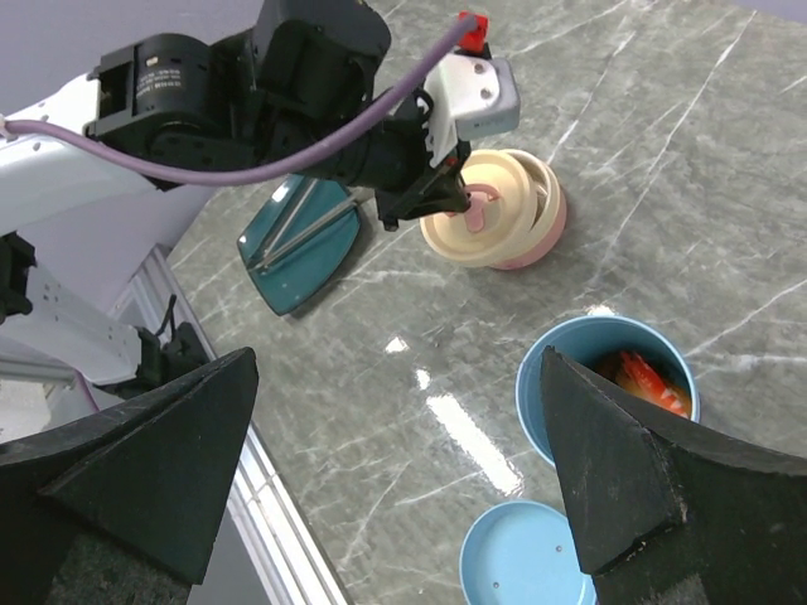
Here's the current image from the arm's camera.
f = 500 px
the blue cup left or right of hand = right
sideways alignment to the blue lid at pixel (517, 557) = 3.8 inches to the right
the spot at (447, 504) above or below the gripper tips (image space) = below
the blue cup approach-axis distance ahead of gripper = 5.1 inches
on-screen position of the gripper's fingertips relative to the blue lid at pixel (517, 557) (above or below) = above
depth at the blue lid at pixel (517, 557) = 17.1 inches
